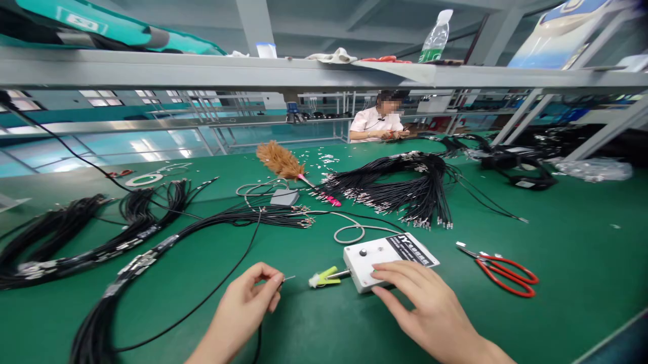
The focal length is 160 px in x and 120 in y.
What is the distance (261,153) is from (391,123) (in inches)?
43.12

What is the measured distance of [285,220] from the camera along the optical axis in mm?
454

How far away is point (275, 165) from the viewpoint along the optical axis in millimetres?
760

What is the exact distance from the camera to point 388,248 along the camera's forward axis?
1.058 feet

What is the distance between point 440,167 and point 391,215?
0.353m

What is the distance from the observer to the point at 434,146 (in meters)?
1.136

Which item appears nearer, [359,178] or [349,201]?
[349,201]

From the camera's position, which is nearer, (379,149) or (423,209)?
(423,209)

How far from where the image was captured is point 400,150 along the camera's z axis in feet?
3.569

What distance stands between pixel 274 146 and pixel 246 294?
0.842m

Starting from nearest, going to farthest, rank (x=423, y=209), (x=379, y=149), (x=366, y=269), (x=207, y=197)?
1. (x=366, y=269)
2. (x=423, y=209)
3. (x=207, y=197)
4. (x=379, y=149)

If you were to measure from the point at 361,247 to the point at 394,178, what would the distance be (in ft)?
1.574

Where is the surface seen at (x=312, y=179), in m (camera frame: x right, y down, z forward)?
(-0.073, -0.015, 0.691)

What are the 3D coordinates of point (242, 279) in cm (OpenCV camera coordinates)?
(-12.1, 18.0, 22.1)

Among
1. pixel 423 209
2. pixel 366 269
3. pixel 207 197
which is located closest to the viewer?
pixel 366 269

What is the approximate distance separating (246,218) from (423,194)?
1.910ft

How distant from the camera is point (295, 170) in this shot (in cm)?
68.2

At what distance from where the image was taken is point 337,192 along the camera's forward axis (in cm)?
56.5

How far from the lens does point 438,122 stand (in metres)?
3.930

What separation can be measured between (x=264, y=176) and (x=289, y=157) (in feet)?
0.531

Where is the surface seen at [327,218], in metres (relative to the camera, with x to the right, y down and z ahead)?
(-0.005, 0.143, 0.470)

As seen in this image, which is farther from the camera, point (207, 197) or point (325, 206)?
point (207, 197)

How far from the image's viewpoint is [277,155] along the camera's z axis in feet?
2.509
